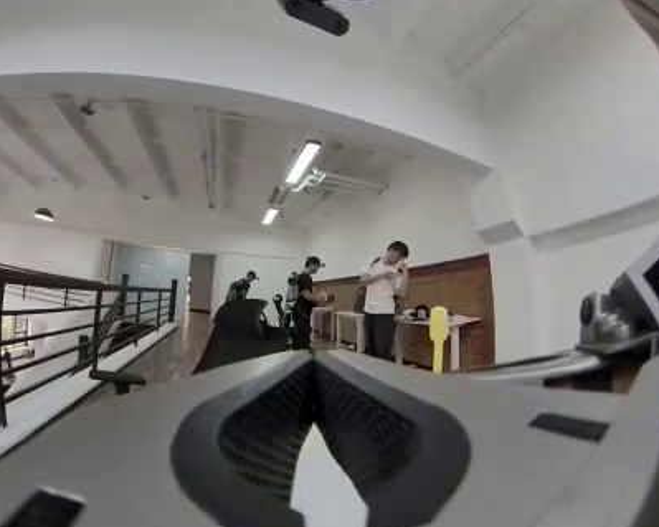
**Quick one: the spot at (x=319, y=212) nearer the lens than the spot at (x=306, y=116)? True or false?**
false

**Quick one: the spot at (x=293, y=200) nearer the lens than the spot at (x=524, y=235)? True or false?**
false

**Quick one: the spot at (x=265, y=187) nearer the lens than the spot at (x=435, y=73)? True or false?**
false

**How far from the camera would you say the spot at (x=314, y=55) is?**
1.25 m

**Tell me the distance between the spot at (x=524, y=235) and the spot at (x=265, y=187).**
4.12 m

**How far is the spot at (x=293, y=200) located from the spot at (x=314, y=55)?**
3.59 m

